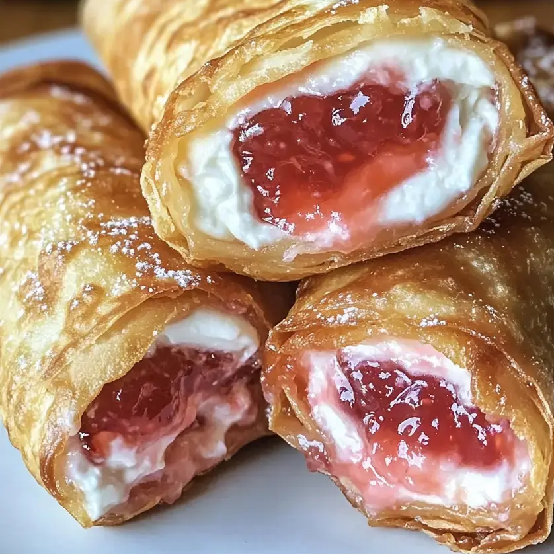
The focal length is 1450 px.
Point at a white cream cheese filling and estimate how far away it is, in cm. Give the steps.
Pixel: (330, 79)
Edge pixels: (194, 196), (494, 86)
Size in the image = √((494 − 194)² + (196 − 86)²) = 320 px
Physical size ≈ 4.0 cm
Depth = focal length × physical size ÷ size in the image = 1450 × 4.0 ÷ 320 = 18.1 cm
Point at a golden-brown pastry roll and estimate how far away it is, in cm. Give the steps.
Pixel: (307, 99)
Edge pixels: (82, 20), (525, 174)
Size in the image = √((525 − 82)² + (174 − 20)²) = 469 px
Physical size ≈ 5.9 cm
Depth = focal length × physical size ÷ size in the image = 1450 × 5.9 ÷ 469 = 18.2 cm
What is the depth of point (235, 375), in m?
0.20
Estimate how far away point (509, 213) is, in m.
0.19
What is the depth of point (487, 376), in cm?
17.5
